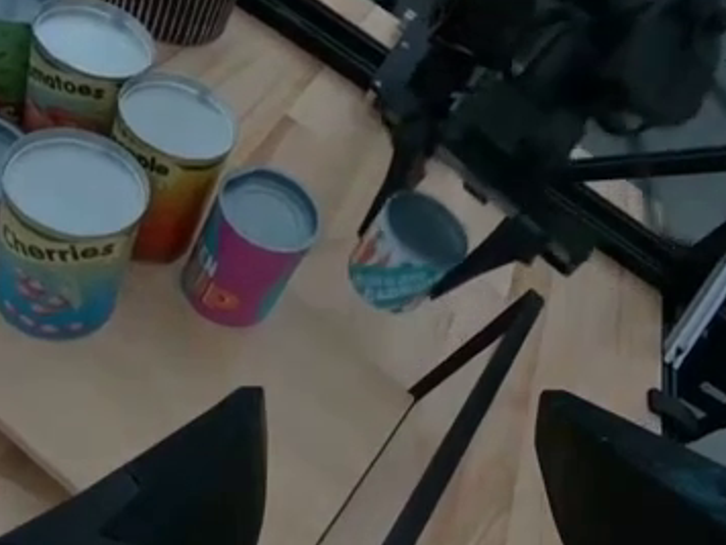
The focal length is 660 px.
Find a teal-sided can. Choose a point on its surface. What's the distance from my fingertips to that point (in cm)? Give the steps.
Where the fingertips would meet: pixel (414, 426), depth ≈ 11.0 cm
Teal-sided can: pixel (410, 250), depth ≈ 42.9 cm
Forward = object depth - fingertip depth = 42.9 - 11.0 = 31.9 cm
Right of the fingertips ≈ 2.7 cm
Down from the fingertips ≈ -5.9 cm
Total distance = √(forward² + right² + down²) = √(31.9² + 2.7² + (-5.9)²) = 32.6 cm
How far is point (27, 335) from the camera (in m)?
0.36
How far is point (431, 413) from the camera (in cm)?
52.4
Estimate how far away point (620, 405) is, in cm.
64.5
